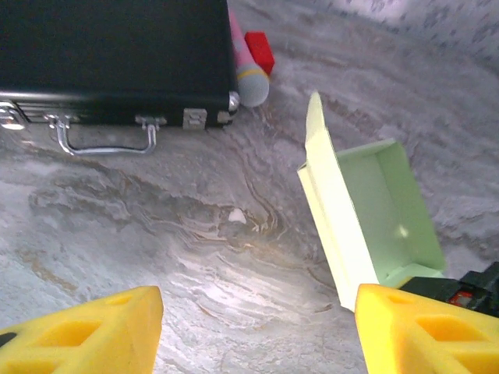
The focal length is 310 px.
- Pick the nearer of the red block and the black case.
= black case
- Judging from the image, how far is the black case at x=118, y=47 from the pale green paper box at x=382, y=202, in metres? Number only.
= 0.348
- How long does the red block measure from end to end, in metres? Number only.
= 0.068
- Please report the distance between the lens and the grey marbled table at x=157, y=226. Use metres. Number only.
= 0.346
